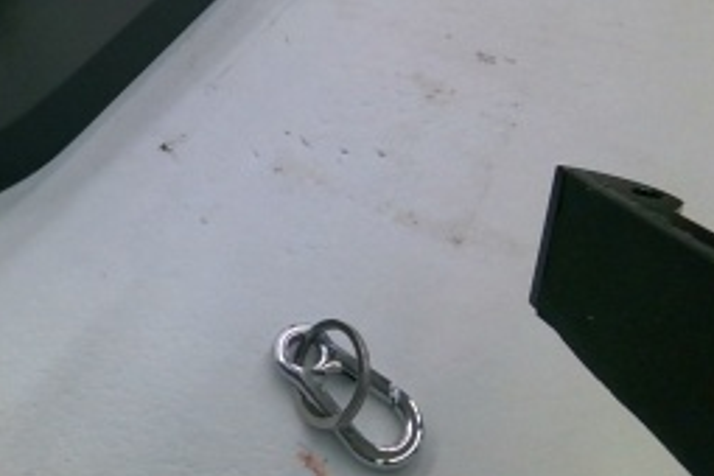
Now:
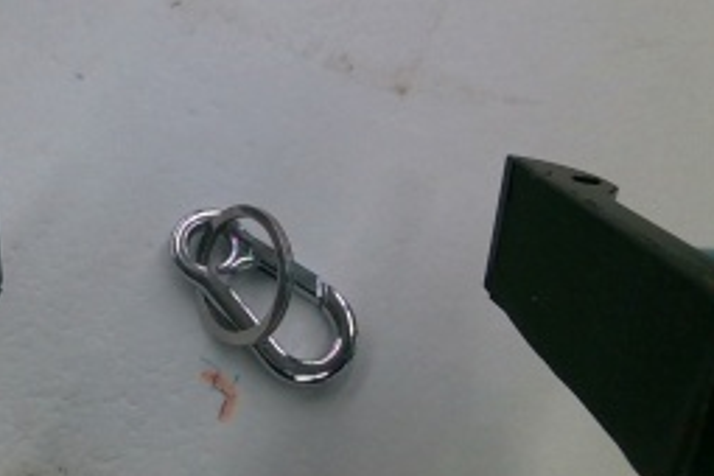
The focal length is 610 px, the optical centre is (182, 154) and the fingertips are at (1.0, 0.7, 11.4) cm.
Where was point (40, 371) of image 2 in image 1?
[170, 442]
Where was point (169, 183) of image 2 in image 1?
[272, 304]
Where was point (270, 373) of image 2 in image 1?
[353, 456]
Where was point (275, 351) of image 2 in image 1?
[357, 437]
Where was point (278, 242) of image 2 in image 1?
[359, 350]
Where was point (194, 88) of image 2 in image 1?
[292, 233]
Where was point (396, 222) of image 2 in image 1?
[455, 344]
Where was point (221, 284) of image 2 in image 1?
[313, 381]
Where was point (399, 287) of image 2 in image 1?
[458, 396]
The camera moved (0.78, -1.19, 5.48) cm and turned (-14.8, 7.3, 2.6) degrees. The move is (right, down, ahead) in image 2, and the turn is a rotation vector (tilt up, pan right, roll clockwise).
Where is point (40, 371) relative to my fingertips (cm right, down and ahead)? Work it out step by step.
Match in image 1: (170, 442)
Lens distortion: small
With the camera's turn undone = (170, 442) rotated by (14.8, -7.3, -2.6) degrees = (104, 270)
Disparity in y = 270 - 371 = -101 px
Pixels from centre = 270 - 154 = 116 px
Depth = (focal length * move down - pixels from centre * move ahead) / disparity = (610 * (-1.19) - 116 * 5.48) / (-101) = (-725.9 - 635.68) / (-101) = -1361.58 / (-101) = 13.5 cm
Right of the camera = (x - centre x) * depth / focal length = (40 - 182) * 13.5 / 610 = -3.1 cm
Down from the camera = (y - centre y) * depth / focal length = (371 - 154) * 13.5 / 610 = 4.8 cm
From the fingertips = (right, down, depth) - fingertips = (-3.1, 4.8, 13.5) - (1.0, 0.7, 11.4) = (-4.1, 4.1, 2.1) cm
Between the fingers? no
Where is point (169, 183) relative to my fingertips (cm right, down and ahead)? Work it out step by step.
Match in image 1: (272, 304)
Lens distortion: small
With the camera's turn undone = (272, 304) rotated by (14.8, -7.3, -2.6) degrees = (195, 140)
Disparity in y = 140 - 183 = -43 px
Pixels from centre = 140 - 154 = -14 px
Depth = (focal length * move down - pixels from centre * move ahead) / disparity = (610 * (-1.19) - (-14) * 5.48) / (-43) = (-725.9 - (-76.72)) / (-43) = -649.18 / (-43) = 15.1 cm
Right of the camera = (x - centre x) * depth / focal length = (169 - 182) * 15.1 / 610 = -0.3 cm
Down from the camera = (y - centre y) * depth / focal length = (183 - 154) * 15.1 / 610 = 0.7 cm
From the fingertips = (right, down, depth) - fingertips = (-0.3, 0.7, 15.1) - (1.0, 0.7, 11.4) = (-1.3, 0.0, 3.7) cm
Between the fingers? no
